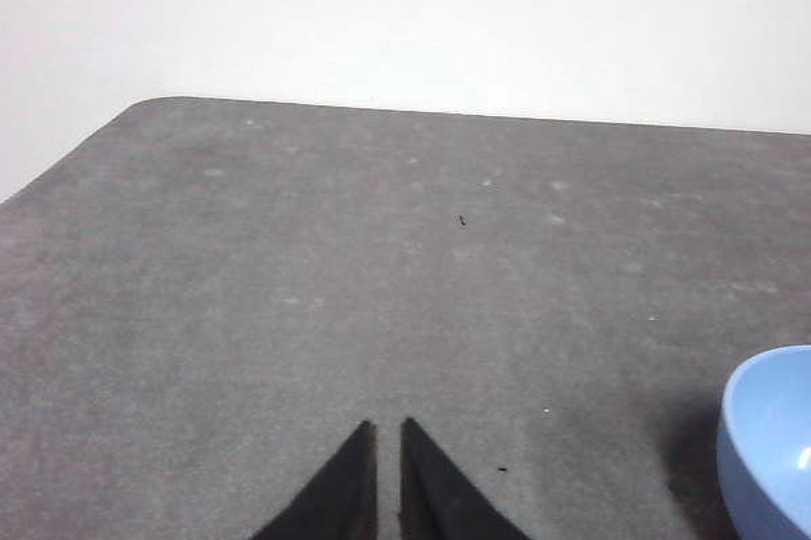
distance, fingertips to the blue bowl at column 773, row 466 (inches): 8.7
